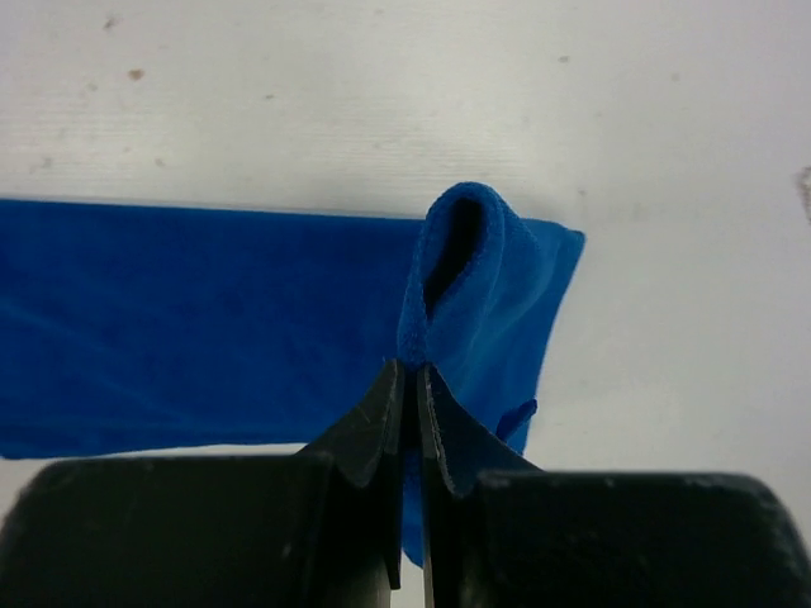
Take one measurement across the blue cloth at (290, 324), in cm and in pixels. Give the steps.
Physical size ~ 14.8 cm
Endpoints: (289, 214), (292, 441)
Size in the image = sqrt((292 - 289)**2 + (441 - 214)**2) = 227 px
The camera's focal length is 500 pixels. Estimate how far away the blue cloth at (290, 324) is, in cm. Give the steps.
Depth = focal length * physical size / size in the image = 500 * 14.8 / 227 = 32.6 cm
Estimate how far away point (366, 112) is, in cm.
29.2
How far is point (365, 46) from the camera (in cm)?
28.3
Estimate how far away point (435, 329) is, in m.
0.16
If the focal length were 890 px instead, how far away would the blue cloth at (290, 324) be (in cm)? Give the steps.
Depth = focal length * physical size / size in the image = 890 * 14.8 / 227 = 58.0 cm
